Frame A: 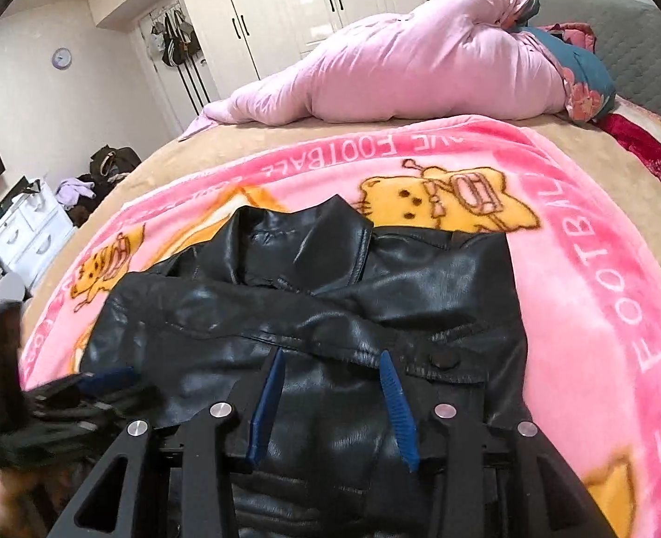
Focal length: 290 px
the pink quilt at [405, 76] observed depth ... 48.7 cm
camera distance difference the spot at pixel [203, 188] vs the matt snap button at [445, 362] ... 38.9 cm
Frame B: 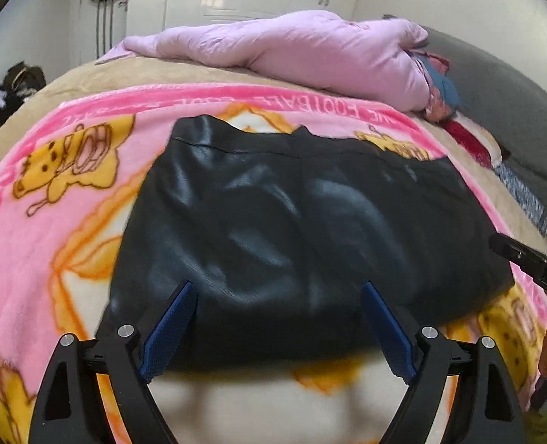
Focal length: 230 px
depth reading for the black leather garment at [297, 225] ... 16.5 cm
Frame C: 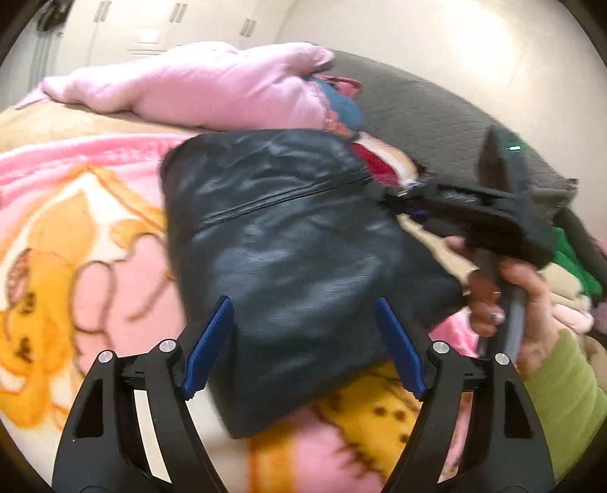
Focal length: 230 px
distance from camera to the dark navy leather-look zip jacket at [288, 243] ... 17.0 cm
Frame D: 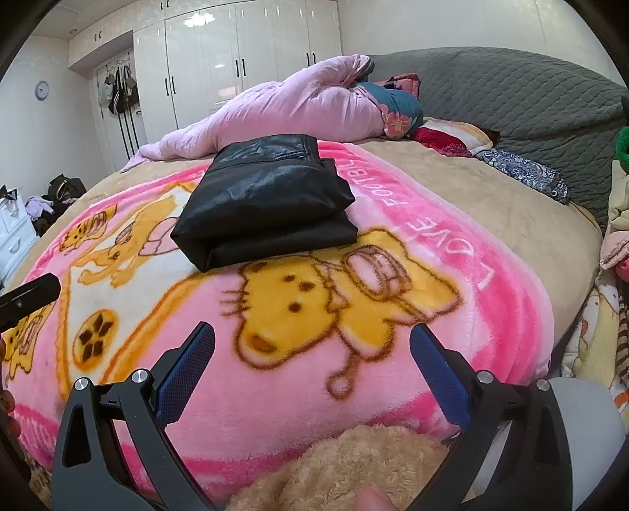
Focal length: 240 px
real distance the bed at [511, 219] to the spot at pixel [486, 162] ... 51.1 cm
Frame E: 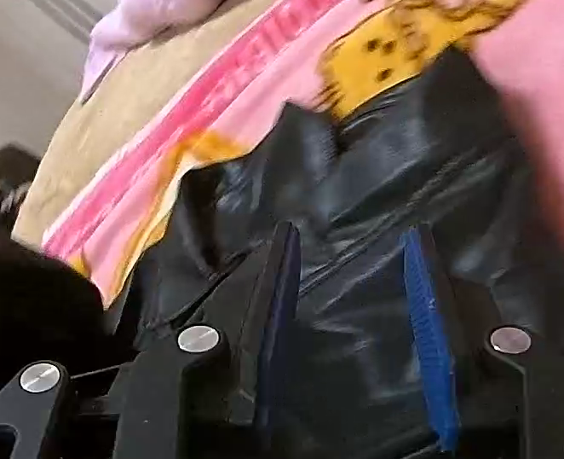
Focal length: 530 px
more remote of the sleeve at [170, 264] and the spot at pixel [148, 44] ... The spot at pixel [148, 44]
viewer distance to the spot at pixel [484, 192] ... 21.5 cm
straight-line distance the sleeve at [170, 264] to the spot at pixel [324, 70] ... 21.4 cm
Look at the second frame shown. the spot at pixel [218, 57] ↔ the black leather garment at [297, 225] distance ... 77.6 cm
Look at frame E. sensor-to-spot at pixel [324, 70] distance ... 44.5 cm
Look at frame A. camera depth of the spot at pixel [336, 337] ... 16.2 cm
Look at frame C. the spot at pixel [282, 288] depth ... 14.6 cm
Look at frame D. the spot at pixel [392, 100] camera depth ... 83.2 cm
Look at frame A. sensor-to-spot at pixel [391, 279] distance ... 19.6 cm
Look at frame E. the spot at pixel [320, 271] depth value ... 26.3 cm
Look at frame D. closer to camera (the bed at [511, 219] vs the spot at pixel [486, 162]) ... The bed at [511, 219]
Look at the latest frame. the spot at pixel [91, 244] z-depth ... 64.0 cm
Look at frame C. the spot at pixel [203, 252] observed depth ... 16.5 cm
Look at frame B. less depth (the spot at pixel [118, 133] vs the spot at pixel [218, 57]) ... The spot at pixel [118, 133]
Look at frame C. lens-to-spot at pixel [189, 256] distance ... 16.9 cm
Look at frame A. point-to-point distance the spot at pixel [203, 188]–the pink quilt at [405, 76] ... 47.6 cm
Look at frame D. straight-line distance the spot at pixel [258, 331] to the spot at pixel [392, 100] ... 105.3 cm
